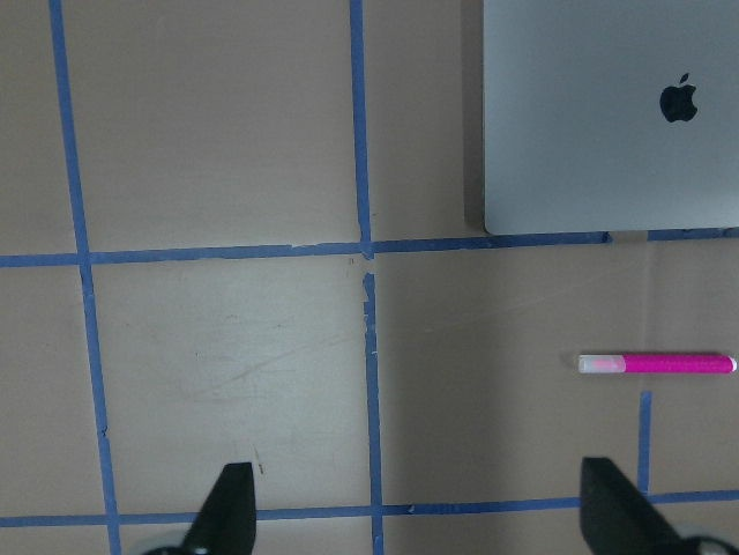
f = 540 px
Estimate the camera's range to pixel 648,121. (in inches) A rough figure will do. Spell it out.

seventeen inches

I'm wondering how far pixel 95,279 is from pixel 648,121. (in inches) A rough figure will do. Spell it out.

nineteen inches

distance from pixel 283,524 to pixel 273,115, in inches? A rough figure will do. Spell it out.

fourteen inches

